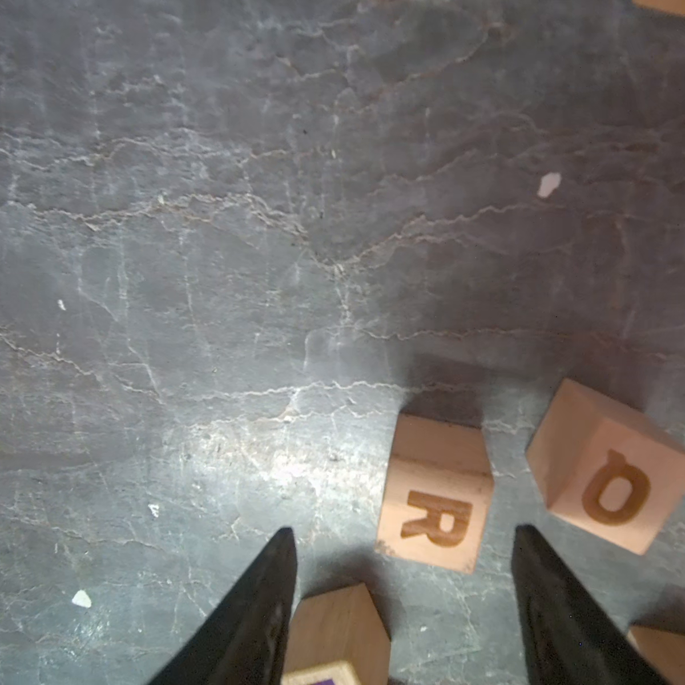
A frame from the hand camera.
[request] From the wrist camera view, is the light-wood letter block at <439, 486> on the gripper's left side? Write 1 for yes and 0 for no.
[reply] 0
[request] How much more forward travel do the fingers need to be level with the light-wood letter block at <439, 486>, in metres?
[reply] 0.017 m
